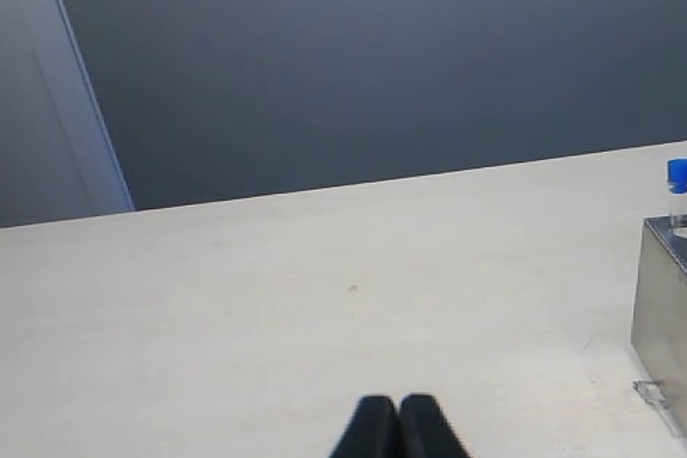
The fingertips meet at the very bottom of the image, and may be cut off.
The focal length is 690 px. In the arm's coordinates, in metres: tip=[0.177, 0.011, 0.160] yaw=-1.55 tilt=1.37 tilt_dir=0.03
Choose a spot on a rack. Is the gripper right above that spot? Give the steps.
Rack: pixel (686, 339)
Spot straight below the gripper: below the picture
Gap right in the picture ≈ 0.141 m
Gap up in the picture ≈ 0.197 m
Picture right, in the arm's axes = (cos(yaw), sin(yaw)) = (cos(-1.55), sin(-1.55)) = (0.021, -1.000)
Picture up, in the arm's axes = (-sin(yaw), cos(yaw)) = (1.000, 0.021)
Move = gap right × picture right + gap up × picture up = 0.141 × (0.021, -1.000) + 0.197 × (1.000, 0.021) = (0.200, -0.137) m
New position = tip + move = (0.177, 0.011) + (0.200, -0.137) = (0.377, -0.126) m
Distance to move = √(0.200² + (-0.137)²) = 0.242 m
Lined up (within 0.02 m)? 0.242 ≥ 0.02, so no
